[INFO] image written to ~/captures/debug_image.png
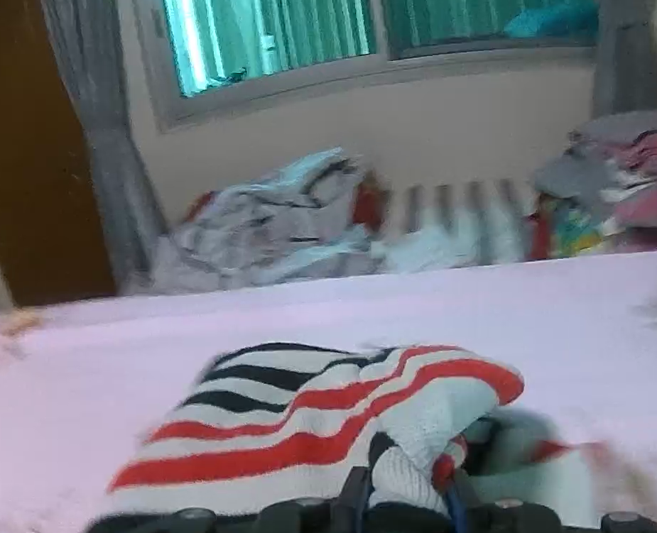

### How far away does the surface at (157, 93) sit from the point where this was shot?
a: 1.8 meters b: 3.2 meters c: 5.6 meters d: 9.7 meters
a

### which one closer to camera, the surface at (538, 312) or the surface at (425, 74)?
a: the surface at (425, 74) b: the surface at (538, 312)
b

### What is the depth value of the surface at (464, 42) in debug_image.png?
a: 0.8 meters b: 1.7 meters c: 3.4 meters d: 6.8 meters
b

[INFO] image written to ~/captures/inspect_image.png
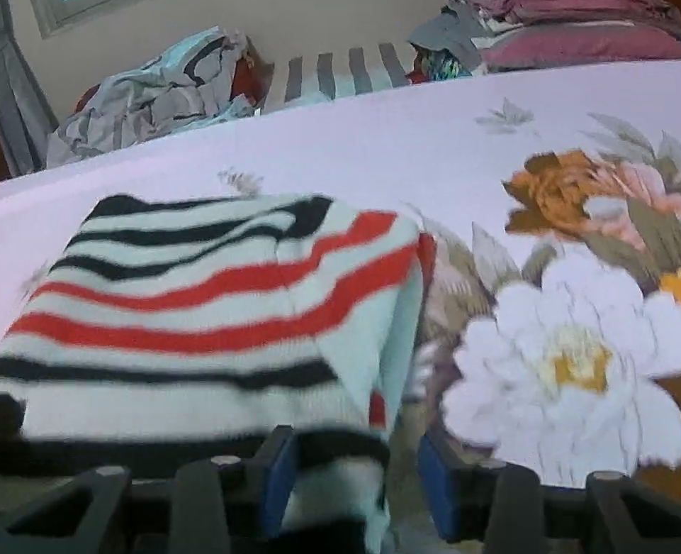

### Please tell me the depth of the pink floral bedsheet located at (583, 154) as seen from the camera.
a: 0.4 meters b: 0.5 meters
a

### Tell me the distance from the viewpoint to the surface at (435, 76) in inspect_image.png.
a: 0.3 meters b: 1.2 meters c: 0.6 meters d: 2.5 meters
b

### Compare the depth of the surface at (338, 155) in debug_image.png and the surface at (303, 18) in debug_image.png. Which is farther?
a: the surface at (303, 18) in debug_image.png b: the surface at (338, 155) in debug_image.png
a

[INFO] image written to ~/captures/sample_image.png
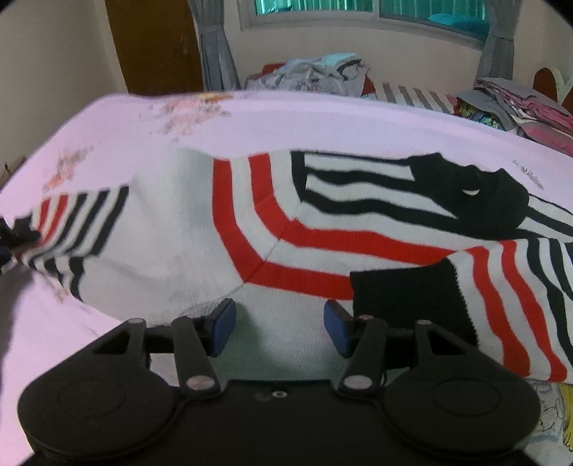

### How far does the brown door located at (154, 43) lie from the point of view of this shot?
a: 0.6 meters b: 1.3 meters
b

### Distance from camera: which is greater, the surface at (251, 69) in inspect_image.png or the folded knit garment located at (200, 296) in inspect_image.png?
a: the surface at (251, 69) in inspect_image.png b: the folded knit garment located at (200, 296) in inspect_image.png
a

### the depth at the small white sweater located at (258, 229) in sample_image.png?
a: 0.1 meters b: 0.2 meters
b

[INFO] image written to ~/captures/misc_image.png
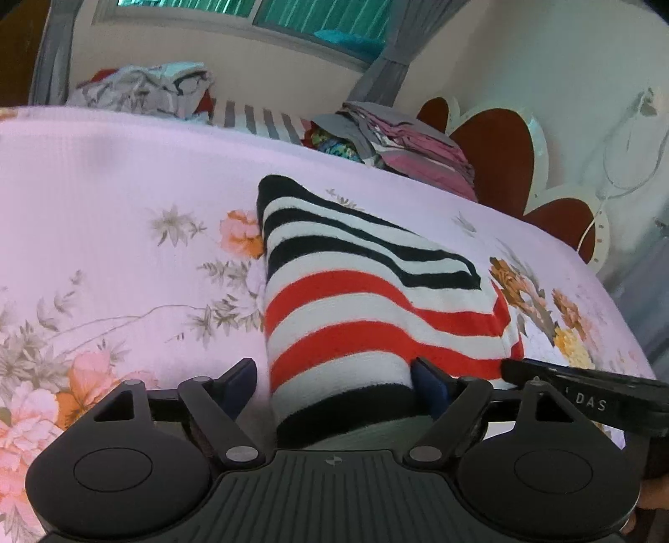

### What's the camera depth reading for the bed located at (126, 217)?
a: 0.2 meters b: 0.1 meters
a

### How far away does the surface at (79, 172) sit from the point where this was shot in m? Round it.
0.2 meters

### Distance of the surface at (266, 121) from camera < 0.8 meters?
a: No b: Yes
a

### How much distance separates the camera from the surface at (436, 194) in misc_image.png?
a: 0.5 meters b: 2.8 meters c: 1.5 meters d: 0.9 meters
a

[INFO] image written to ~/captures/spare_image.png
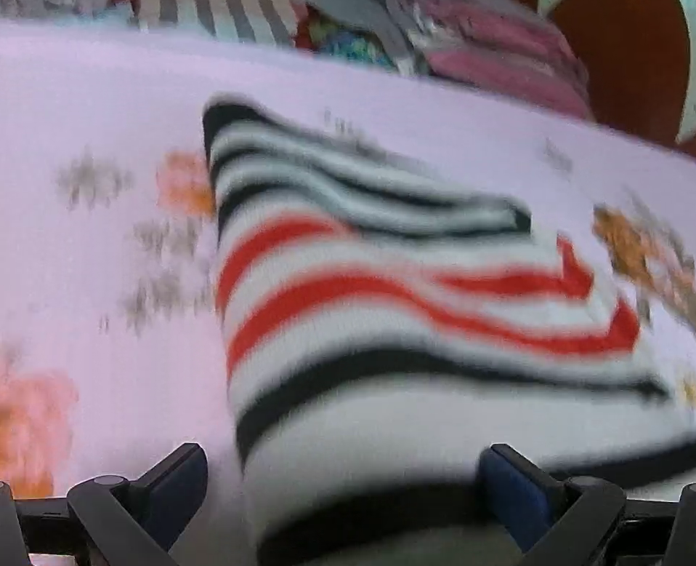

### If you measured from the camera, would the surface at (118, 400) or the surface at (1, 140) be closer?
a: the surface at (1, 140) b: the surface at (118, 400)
b

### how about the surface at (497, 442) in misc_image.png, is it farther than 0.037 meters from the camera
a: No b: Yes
b

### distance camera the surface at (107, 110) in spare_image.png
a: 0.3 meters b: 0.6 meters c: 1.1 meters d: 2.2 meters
a

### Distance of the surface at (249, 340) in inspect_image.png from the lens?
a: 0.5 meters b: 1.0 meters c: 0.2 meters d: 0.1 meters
c

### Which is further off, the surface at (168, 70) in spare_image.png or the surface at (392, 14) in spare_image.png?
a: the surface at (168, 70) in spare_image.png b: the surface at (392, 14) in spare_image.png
b

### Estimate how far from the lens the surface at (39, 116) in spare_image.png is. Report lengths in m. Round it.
0.3 meters

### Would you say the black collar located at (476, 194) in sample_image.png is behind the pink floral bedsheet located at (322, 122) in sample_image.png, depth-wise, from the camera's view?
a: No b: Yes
a

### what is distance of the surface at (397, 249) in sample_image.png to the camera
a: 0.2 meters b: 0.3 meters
a

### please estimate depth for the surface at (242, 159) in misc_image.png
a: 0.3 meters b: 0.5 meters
a

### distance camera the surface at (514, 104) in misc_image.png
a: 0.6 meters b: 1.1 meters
b

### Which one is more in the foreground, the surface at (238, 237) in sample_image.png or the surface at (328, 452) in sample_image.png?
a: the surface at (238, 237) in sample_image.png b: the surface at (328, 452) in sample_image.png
b

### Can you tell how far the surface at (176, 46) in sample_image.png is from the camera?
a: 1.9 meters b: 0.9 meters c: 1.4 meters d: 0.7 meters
c

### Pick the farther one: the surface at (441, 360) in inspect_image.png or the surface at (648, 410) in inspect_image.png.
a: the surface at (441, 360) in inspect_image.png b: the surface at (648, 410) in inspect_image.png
a

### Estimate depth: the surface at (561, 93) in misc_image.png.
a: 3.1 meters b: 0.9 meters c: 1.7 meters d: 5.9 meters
b

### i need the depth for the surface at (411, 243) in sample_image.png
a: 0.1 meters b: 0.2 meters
b

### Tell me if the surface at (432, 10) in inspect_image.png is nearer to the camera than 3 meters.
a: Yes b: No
a

